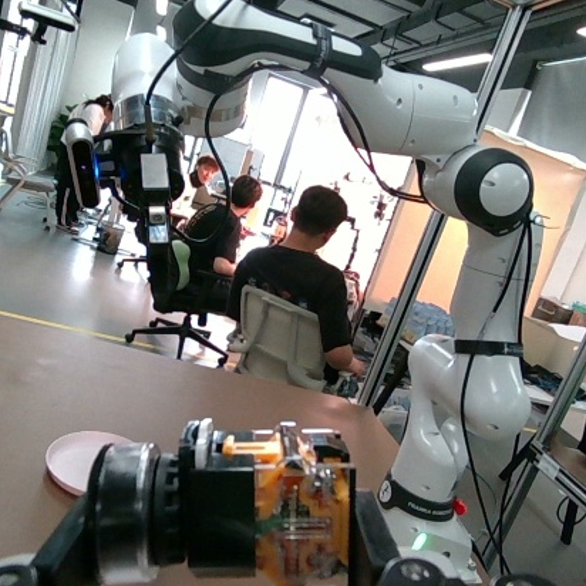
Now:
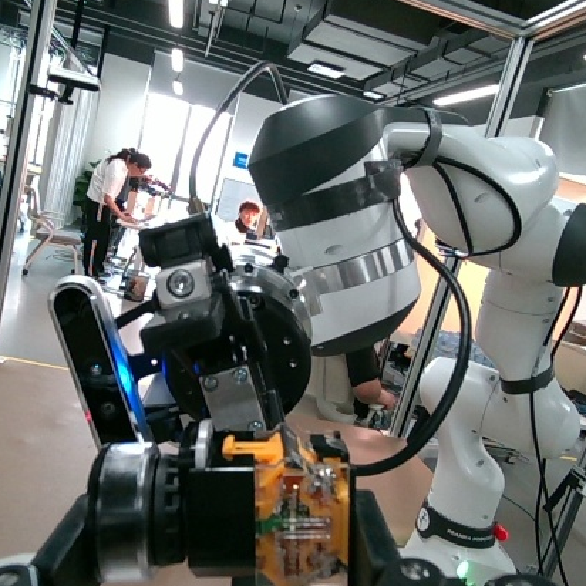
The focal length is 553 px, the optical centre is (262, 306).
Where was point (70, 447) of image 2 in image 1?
[34, 404]
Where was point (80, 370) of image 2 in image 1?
moved
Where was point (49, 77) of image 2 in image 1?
[20, 12]
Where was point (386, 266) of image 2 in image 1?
moved
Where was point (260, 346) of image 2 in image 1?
moved
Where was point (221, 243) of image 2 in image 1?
moved
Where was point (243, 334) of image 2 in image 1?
moved
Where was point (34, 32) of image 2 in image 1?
out of view
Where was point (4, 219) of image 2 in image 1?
out of view
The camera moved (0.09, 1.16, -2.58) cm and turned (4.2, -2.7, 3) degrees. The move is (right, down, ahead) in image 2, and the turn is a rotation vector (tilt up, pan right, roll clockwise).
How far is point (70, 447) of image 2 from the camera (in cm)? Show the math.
In image 1: (34, 404)
Lens distortion: small
Corrected for the turn = (34, 404) rotated by (-4.2, 2.7, -3) degrees = (67, 455)
Shift in y = 455 - 447 = 8 px, too small to triangulate
Estimated depth ≈ 109.2 cm
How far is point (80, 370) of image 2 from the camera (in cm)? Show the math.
In image 1: it moved, so can't triangulate
Estimated depth ≈ 28.3 cm
